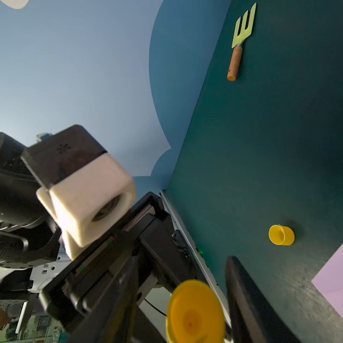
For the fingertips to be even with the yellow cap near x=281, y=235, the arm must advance 15 centimetres.
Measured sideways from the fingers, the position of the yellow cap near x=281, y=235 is 15 centimetres right.
